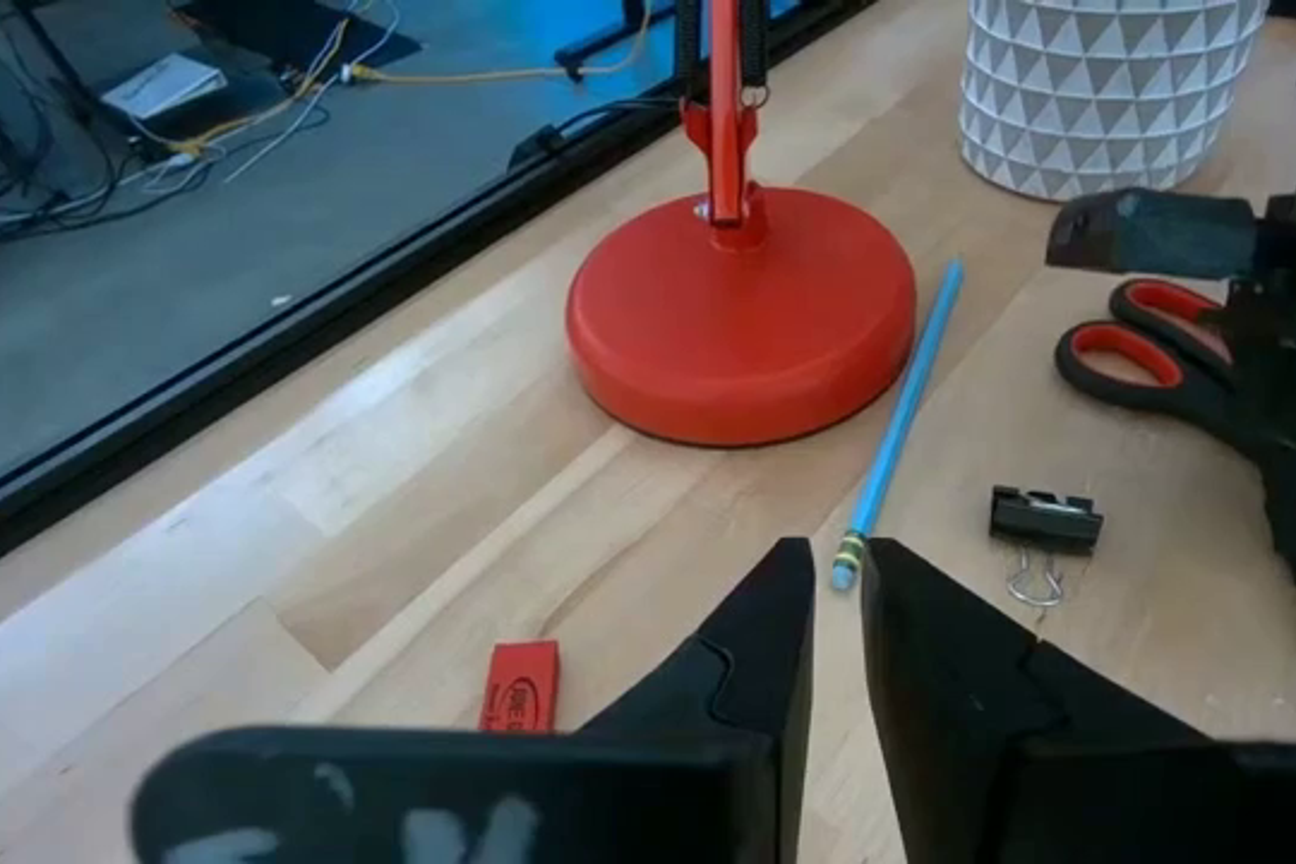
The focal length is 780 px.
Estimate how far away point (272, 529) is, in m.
0.275
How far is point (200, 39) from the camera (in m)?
2.991
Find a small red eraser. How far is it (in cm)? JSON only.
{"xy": [522, 685], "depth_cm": 22.4}
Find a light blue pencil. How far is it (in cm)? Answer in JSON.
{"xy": [901, 433], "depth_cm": 28.4}
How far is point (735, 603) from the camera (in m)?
0.082
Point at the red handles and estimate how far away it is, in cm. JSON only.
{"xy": [1160, 337], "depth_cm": 30.3}
